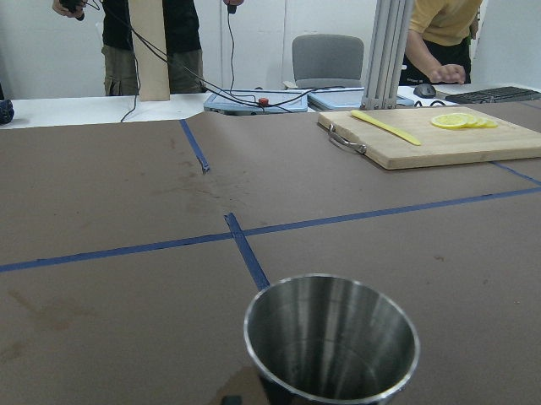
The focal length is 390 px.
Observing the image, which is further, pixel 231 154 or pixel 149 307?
pixel 231 154

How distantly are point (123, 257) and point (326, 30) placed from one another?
2708 mm

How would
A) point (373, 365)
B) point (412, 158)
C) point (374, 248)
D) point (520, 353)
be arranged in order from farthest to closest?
point (412, 158), point (374, 248), point (520, 353), point (373, 365)

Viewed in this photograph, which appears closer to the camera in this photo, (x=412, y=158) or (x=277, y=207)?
(x=277, y=207)

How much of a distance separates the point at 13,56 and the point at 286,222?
2424 mm

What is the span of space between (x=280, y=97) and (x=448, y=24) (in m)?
0.983

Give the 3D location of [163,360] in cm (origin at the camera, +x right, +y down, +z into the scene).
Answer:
(-6.6, 9.5, 24.0)

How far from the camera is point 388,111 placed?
0.738 metres

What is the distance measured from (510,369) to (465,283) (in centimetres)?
8.5

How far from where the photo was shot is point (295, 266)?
33.0cm

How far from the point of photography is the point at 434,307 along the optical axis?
0.954 feet

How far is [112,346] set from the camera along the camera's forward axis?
0.248m

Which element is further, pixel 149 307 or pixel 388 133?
pixel 388 133

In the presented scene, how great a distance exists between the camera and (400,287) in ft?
1.018

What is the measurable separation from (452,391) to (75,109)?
1.184 meters

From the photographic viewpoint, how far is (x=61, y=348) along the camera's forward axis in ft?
0.803

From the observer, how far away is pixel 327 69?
7.738 ft

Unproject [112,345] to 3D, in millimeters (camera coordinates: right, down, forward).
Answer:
(-100, 89, 249)

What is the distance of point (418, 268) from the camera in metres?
0.333

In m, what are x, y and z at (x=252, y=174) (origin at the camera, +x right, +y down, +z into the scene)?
(-0.024, -0.039, 0.498)

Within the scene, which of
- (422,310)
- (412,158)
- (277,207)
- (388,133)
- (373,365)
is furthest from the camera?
(388,133)

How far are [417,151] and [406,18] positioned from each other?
0.331m

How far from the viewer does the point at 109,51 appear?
1.517 m
